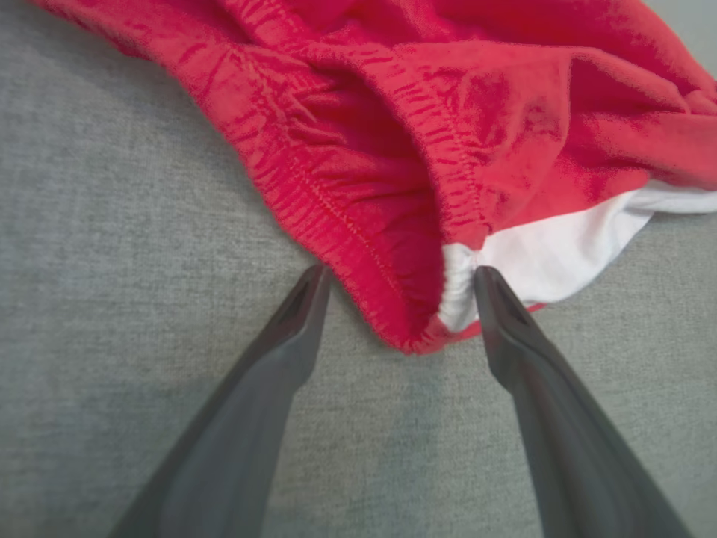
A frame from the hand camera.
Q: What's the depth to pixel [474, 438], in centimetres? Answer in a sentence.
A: The range from the camera to pixel [474, 438] is 11.2 centimetres.
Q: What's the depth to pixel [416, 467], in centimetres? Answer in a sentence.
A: The range from the camera to pixel [416, 467] is 10.5 centimetres.
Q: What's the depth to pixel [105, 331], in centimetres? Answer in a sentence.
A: The range from the camera to pixel [105, 331] is 8.6 centimetres.
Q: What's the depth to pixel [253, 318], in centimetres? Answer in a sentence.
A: The range from the camera to pixel [253, 318] is 9.7 centimetres.
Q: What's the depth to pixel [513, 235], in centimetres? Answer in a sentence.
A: The range from the camera to pixel [513, 235] is 12.4 centimetres.
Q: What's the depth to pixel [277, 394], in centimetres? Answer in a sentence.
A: The range from the camera to pixel [277, 394] is 7.5 centimetres.
